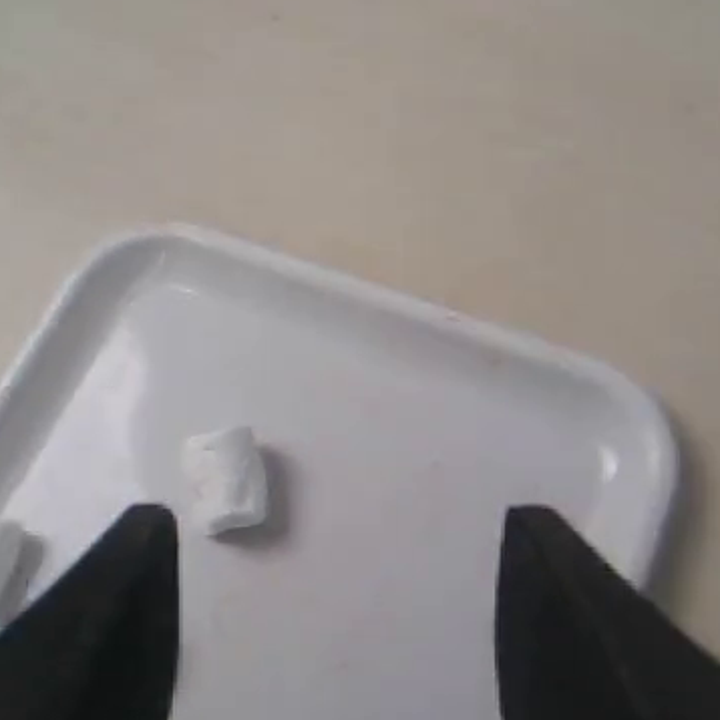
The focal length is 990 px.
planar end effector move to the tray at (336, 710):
left by 0mm, then down by 113mm
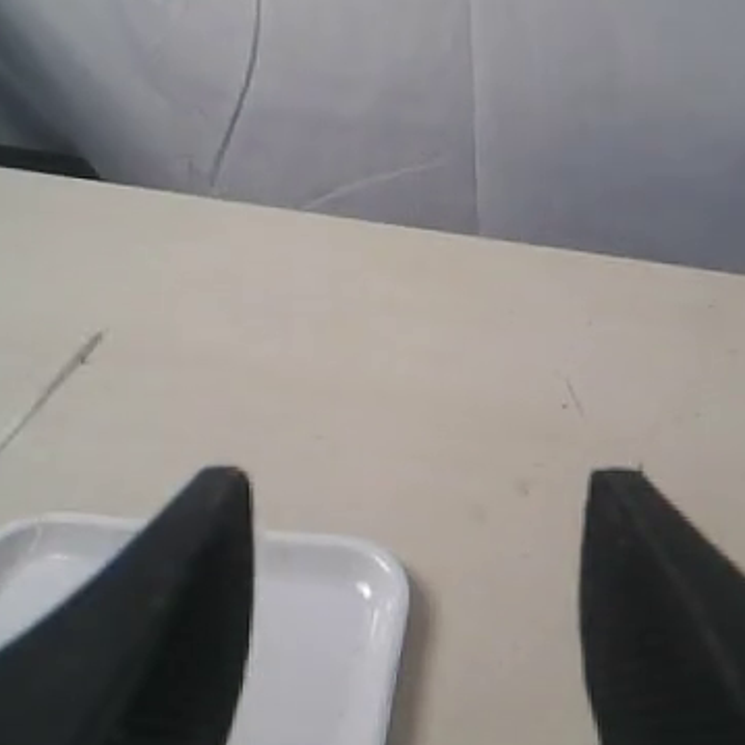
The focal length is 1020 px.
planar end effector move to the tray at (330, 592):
left by 37mm, then down by 211mm
